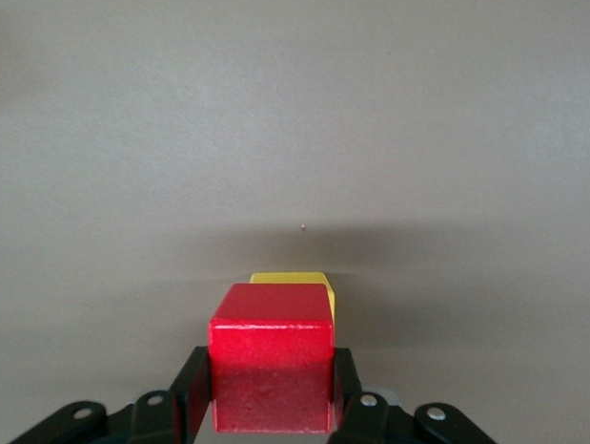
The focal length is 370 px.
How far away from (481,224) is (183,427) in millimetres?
225

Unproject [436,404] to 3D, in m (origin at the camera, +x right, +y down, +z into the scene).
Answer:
(0.042, 0.054, 0.108)

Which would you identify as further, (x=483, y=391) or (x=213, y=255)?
(x=483, y=391)

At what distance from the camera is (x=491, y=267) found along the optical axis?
0.855 feet

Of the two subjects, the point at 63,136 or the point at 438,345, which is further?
the point at 438,345

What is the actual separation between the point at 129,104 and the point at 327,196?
0.141 meters

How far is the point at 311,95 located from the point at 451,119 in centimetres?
9.5

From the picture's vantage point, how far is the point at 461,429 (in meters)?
0.099

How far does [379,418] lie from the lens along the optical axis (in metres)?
0.105

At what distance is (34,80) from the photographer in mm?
231

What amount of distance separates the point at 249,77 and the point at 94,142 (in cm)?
10.8

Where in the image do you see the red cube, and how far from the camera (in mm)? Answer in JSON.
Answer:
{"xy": [270, 363], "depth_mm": 148}

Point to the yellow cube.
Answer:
(293,278)

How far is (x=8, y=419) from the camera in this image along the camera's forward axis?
0.846 ft

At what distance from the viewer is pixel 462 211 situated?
0.834 feet

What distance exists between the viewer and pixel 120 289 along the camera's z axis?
250 mm

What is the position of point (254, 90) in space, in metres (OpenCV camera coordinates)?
(-0.026, -0.084, 0.238)

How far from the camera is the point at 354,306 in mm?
258
